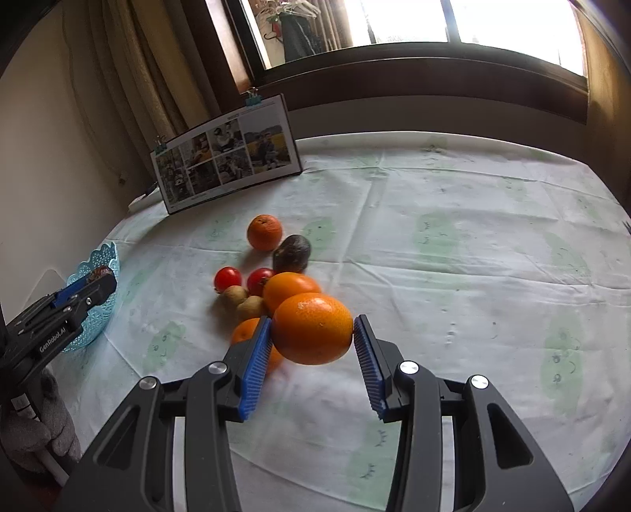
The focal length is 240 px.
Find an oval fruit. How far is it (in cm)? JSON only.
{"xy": [292, 255], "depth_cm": 20.2}
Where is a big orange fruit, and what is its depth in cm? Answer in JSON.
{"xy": [312, 326], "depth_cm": 10.5}
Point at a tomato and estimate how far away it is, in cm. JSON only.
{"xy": [228, 276], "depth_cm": 21.2}
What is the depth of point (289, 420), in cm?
12.8
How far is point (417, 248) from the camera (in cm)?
20.3
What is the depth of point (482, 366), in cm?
11.5
